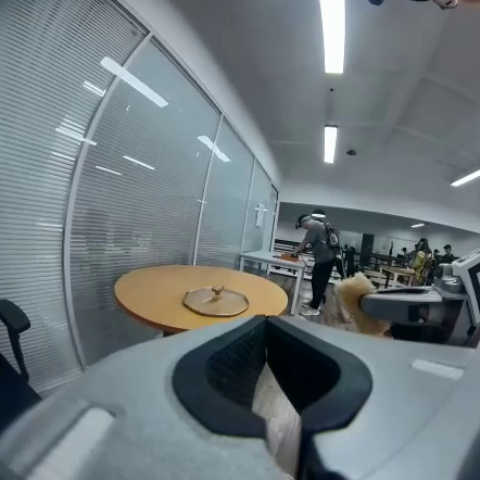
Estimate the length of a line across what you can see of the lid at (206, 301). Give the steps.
Real size ~ 30.5 cm
Edge pixels: (182, 301), (248, 301)
Size in pixels = 248 - 182 = 66 px
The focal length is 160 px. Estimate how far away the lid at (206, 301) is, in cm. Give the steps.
Depth = focal length * real size / size in pixels = 160 * 30.5 / 66 = 73.9 cm
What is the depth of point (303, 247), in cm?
243.0
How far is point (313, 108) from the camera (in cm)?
267.4
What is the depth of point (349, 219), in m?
5.096
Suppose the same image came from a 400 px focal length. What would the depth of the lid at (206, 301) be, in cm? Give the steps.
Depth = focal length * real size / size in pixels = 400 * 30.5 / 66 = 184.8 cm
